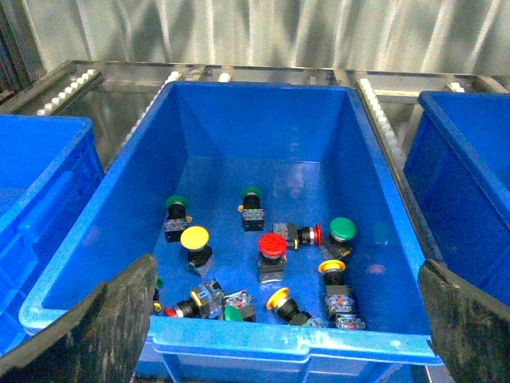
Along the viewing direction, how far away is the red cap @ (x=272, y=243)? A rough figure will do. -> ~44cm
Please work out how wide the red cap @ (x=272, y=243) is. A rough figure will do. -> ~4cm
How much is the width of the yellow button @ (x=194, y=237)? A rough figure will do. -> ~4cm
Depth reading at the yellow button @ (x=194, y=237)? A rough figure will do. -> ~45cm
